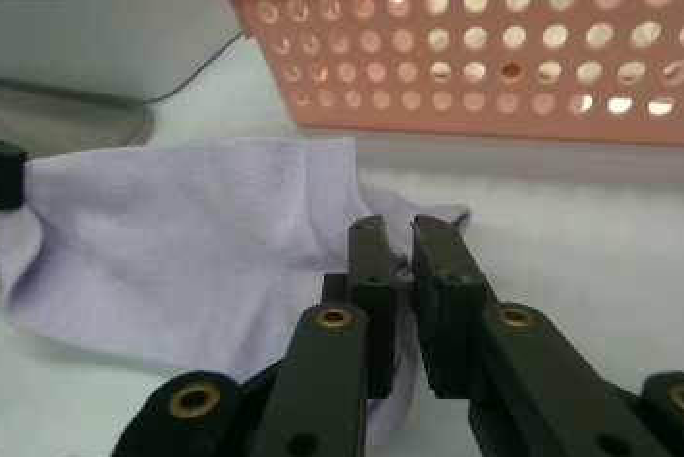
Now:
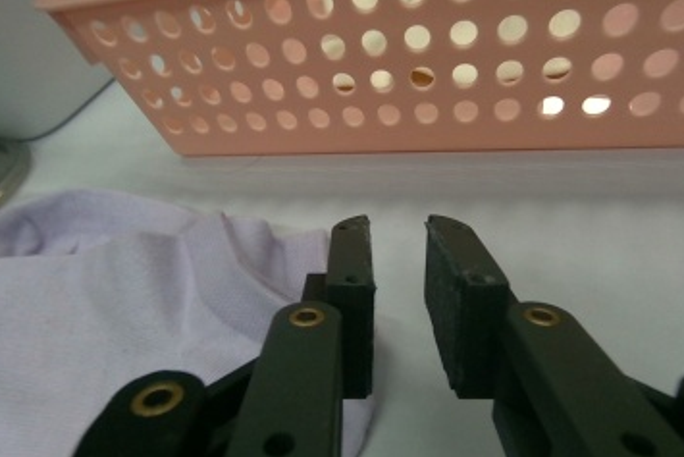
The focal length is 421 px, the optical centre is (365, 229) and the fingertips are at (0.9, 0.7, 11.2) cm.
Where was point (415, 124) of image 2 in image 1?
[495, 111]
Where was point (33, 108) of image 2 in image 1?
[158, 74]
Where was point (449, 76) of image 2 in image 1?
[535, 71]
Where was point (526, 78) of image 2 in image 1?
[603, 78]
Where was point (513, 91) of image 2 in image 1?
[588, 88]
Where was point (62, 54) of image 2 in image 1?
[189, 22]
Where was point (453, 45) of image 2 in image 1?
[544, 45]
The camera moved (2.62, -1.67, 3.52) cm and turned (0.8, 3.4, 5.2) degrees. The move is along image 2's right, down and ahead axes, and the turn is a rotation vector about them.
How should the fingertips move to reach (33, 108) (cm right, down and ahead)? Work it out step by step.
Match in image 1: (158, 74)
Lens distortion: small
Corrected for the turn = (158, 74) rotated by (-0.8, -3.4, -5.2) degrees = (114, 97)
Parallax in x = 114 - 33 = 81 px
Pixels from centre = 114 - 365 = -251 px
Depth = (focal length * move right - pixels from centre * move ahead) / parallax = (421 * 2.62 - (-251) * 3.52) / 81 = (1103.02 - (-883.52)) / 81 = 1986.54 / 81 = 24.5 cm
Right of the camera ~ -19.6 cm
Down from the camera ~ -7.1 cm
From the fingertips = (right, down, depth) - fingertips = (-19.6, -7.1, 24.5) - (0.9, 0.7, 11.2) = (-20.5, -7.8, 13.3) cm
Between the fingers? no
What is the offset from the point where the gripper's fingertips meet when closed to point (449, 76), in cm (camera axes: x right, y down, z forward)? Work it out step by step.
Match in image 1: (535, 71)
Lens distortion: small
Corrected for the turn = (535, 71) rotated by (-0.8, -3.4, -5.2) degrees = (492, 68)
Parallax in x = 492 - 449 = 43 px
Pixels from centre = 492 - 365 = 127 px
Depth = (focal length * move right - pixels from centre * move ahead) / parallax = (421 * 2.62 - 127 * 3.52) / 43 = (1103.02 - 447.04) / 43 = 655.98 / 43 = 15.3 cm
Right of the camera = (x - centre x) * depth / focal length = (449 - 365) * 15.3 / 421 = 3.1 cm
Down from the camera = (y - centre y) * depth / focal length = (76 - 229) * 15.3 / 421 = -5.6 cm
From the fingertips = (right, down, depth) - fingertips = (3.1, -5.6, 15.3) - (0.9, 0.7, 11.2) = (2.2, -6.3, 4.1) cm
Between the fingers? no
